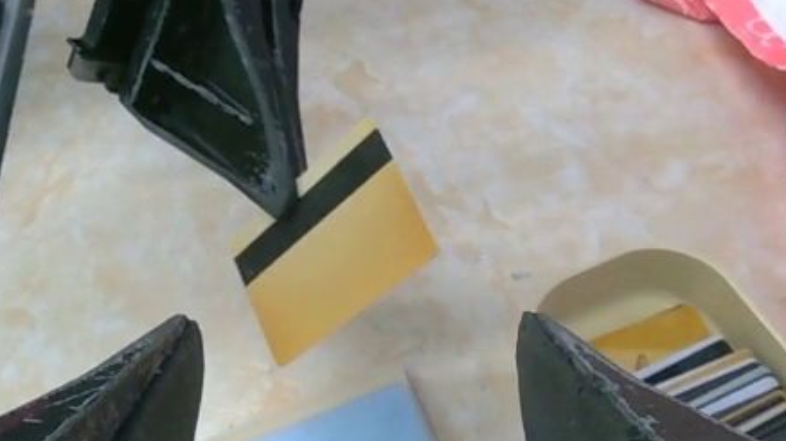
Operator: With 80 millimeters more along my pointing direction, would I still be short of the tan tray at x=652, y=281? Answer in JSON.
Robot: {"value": true}
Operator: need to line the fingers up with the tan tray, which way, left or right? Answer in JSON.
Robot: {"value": "right"}
